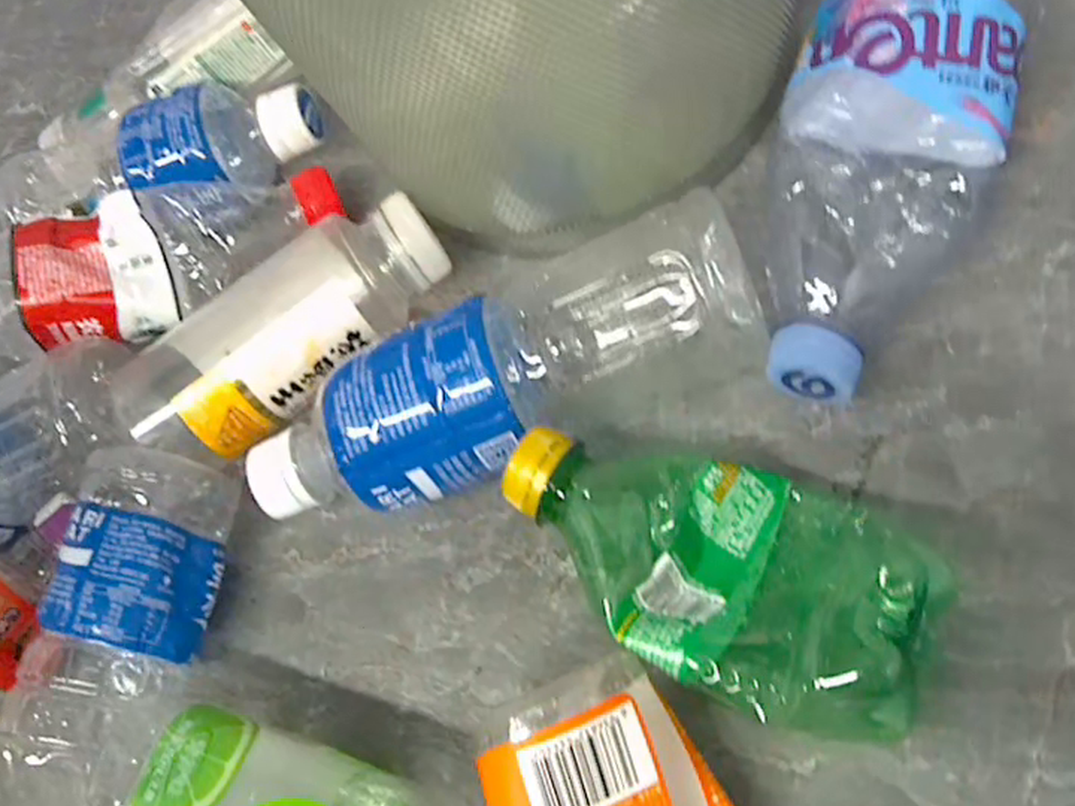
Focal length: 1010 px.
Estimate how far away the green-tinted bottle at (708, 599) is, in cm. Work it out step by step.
Real size ≈ 7.7 cm
Opposite edges: (681, 683), (752, 469)
Size in the image = √((752 − 681)² + (683 − 469)²) = 225 px
Depth = focal length × real size ÷ size in the image = 1010 × 7.7 ÷ 225 = 34.6 cm
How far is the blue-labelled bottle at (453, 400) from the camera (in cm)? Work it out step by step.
Real size ≈ 21.0 cm
Opposite edges: (252, 493), (747, 266)
Size in the image = √((747 − 252)² + (493 − 266)²) = 545 px
Depth = focal length × real size ÷ size in the image = 1010 × 21.0 ÷ 545 = 38.9 cm
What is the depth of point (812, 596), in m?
0.317
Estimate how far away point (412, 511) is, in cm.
42.2
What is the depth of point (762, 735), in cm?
34.3
